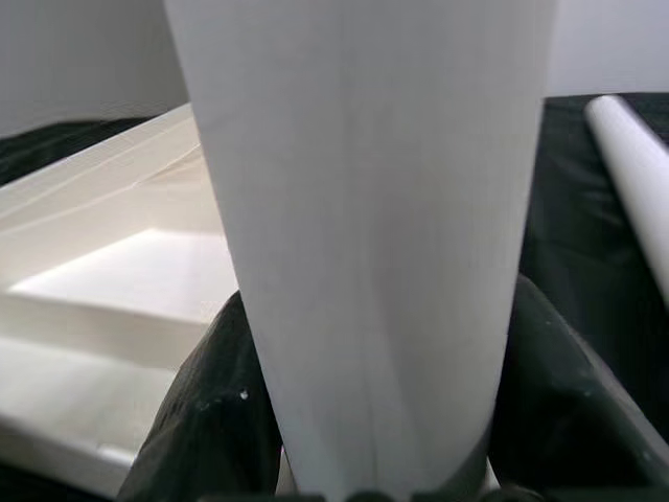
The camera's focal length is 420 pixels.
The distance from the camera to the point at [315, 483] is 67 millimeters.
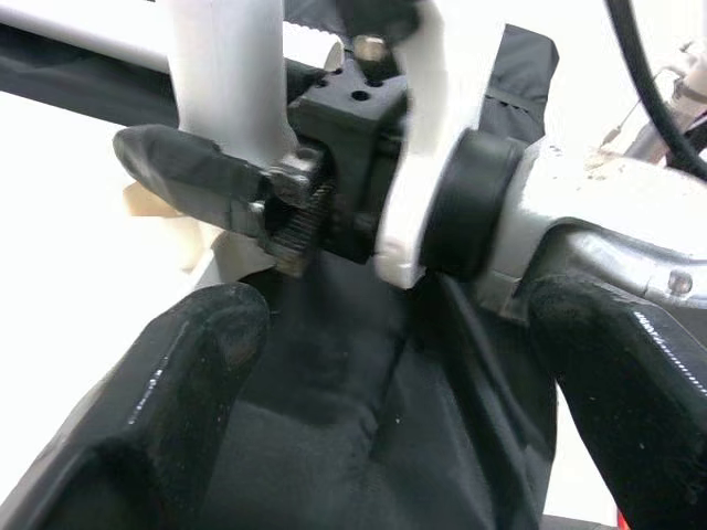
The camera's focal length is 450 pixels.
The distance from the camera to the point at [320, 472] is 149 millimeters.
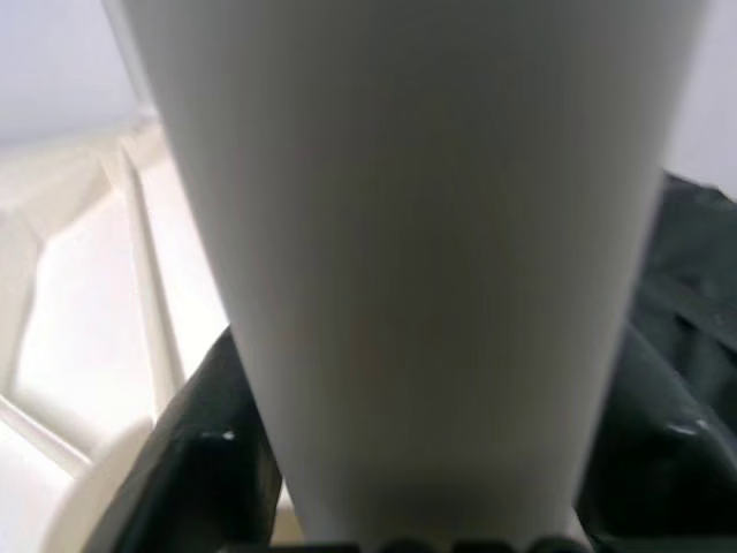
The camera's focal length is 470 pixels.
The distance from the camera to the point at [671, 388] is 65 millimeters.
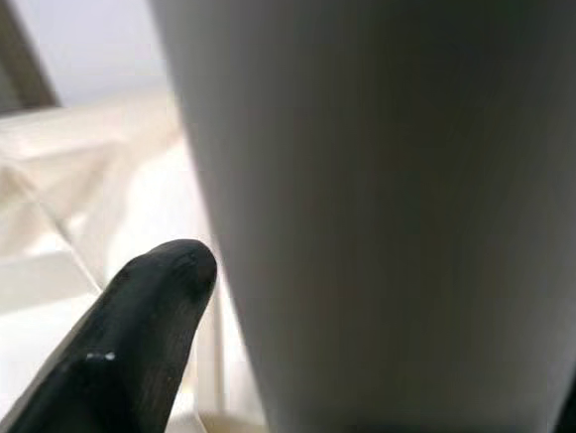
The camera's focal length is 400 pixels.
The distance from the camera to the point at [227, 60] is 61 millimeters.
